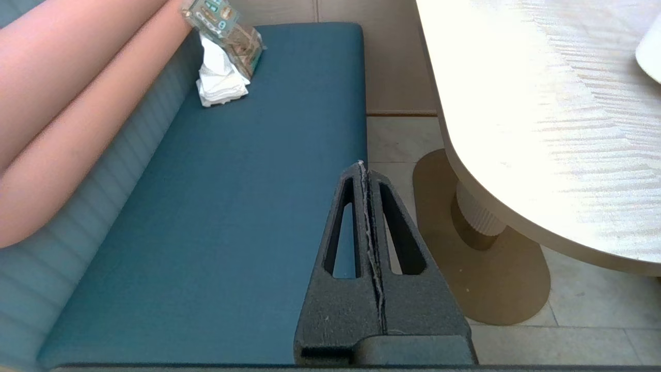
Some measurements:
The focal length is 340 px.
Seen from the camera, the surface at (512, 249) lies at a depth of 1124 mm.
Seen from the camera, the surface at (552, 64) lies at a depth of 465 mm.
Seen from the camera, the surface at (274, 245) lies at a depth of 641 mm.
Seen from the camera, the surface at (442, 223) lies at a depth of 1212 mm.
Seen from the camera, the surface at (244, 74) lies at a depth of 1004 mm.
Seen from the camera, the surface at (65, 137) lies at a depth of 531 mm.
